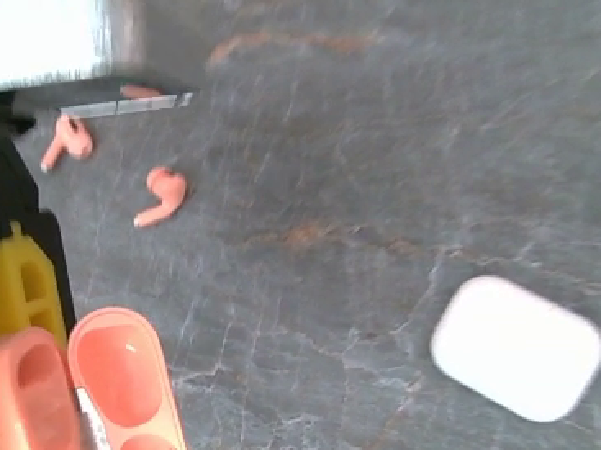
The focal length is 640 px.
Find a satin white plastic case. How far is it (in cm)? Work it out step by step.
Location: (519, 347)
Edges: (445, 308), (588, 387)
Span in the image = sqrt((588 - 445)**2 + (387 - 308)**2) = 163 px
Actual span ~ 6.0 cm
Depth = focal length * actual span / span in the image = 640 * 6.0 / 163 = 23.6 cm
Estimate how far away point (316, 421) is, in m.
0.279
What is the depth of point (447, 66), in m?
0.296
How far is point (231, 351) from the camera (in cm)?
29.7
